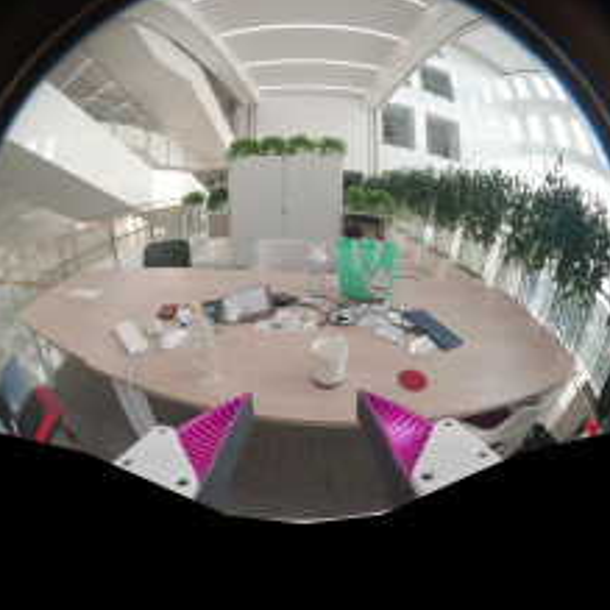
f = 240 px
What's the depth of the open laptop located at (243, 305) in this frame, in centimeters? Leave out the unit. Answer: 97.0
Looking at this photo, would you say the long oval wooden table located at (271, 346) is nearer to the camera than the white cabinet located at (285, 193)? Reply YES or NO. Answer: YES
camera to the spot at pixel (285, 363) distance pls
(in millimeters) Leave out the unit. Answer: 686
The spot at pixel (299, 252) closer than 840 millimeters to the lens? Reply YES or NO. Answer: NO
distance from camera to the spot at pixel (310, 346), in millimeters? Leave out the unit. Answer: 764
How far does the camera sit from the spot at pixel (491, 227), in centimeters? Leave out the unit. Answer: 224.0
